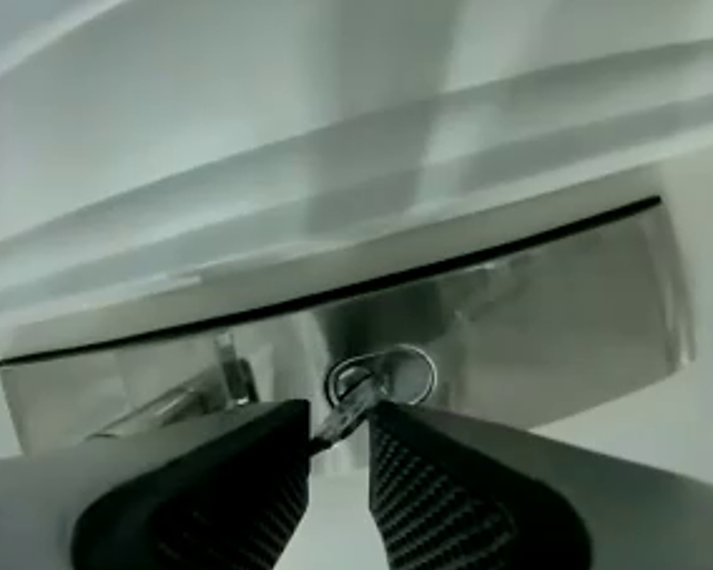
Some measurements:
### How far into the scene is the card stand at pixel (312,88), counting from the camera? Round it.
There isn't a card stand in this view.

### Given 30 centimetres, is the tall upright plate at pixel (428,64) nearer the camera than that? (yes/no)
There isn't a tall upright plate in this view.

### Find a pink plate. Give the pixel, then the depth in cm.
This photo doesn't show any pink plate.

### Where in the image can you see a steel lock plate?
(536,307)

